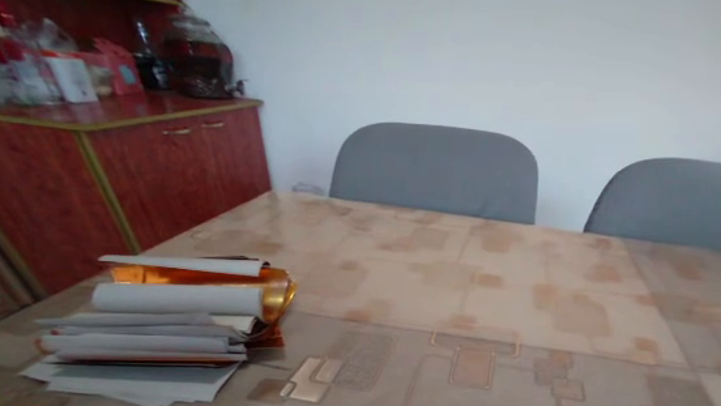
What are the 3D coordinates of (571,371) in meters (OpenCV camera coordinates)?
(0.193, 0.204, 0.318)

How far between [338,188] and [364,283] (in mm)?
420

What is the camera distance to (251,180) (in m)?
1.934

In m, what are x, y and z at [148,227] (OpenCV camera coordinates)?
(-0.604, 0.118, 1.411)

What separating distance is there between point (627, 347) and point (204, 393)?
15.71 inches

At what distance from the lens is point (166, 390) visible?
326mm

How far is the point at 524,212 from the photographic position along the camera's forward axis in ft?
2.632

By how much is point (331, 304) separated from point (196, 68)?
1508 mm

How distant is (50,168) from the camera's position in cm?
131.6

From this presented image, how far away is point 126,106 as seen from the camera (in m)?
1.725

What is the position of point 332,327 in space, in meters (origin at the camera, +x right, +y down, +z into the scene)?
(-0.030, 0.164, 0.405)

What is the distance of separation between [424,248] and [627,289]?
0.297 meters

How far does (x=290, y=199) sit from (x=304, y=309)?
0.402 meters

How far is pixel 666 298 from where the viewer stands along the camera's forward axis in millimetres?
450

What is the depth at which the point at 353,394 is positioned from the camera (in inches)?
12.17

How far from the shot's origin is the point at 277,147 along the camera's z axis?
1.963m

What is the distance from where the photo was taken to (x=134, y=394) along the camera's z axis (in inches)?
12.87
